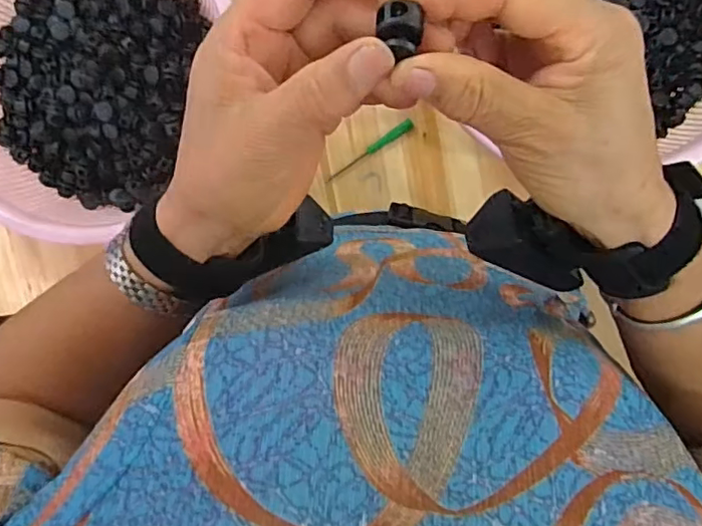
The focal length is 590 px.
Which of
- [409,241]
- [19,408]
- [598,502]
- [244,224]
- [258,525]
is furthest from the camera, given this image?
[409,241]

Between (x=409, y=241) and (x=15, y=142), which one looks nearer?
(x=409, y=241)

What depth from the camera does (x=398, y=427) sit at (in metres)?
0.218

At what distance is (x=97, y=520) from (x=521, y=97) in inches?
7.93

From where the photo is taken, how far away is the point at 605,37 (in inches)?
8.00

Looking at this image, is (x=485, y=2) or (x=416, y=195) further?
(x=416, y=195)

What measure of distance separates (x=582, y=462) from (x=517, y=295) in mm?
150

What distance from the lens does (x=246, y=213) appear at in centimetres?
25.3

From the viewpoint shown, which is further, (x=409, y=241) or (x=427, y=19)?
(x=409, y=241)

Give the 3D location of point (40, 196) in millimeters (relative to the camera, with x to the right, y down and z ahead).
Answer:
(-293, -63, 559)

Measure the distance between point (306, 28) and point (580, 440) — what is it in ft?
0.622

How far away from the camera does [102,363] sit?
0.325m

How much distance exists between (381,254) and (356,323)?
10.8 cm

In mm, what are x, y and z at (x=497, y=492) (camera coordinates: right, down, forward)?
(49, 77, 199)

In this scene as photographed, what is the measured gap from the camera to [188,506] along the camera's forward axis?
0.189 meters

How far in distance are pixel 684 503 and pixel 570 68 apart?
0.164m

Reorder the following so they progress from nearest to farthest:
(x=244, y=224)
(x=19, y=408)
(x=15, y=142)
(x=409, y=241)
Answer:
1. (x=244, y=224)
2. (x=19, y=408)
3. (x=409, y=241)
4. (x=15, y=142)

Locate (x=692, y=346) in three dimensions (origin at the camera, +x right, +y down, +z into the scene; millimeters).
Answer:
(167, 41, 289)

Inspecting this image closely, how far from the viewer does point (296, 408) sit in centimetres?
21.7

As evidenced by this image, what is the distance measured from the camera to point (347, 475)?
20.0cm

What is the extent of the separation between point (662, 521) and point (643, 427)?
0.133 feet

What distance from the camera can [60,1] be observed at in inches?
21.40

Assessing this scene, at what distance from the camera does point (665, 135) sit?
50.3 centimetres
